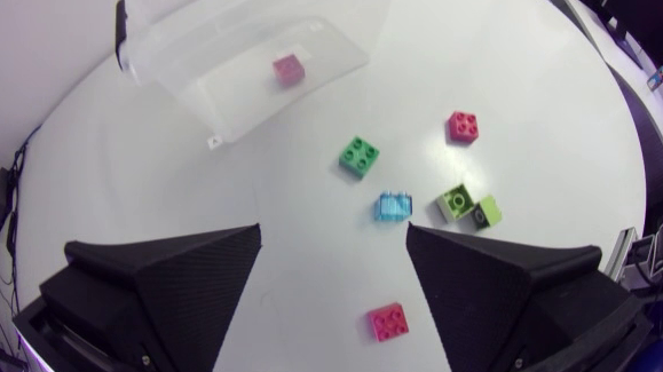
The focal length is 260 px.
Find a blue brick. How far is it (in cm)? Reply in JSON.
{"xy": [394, 206], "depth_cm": 23.9}
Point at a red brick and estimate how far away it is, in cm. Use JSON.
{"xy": [386, 319], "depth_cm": 20.8}
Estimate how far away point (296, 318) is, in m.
0.227
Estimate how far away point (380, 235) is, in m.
0.259
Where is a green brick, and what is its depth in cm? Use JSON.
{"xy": [361, 155], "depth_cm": 27.0}
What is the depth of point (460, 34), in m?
0.373
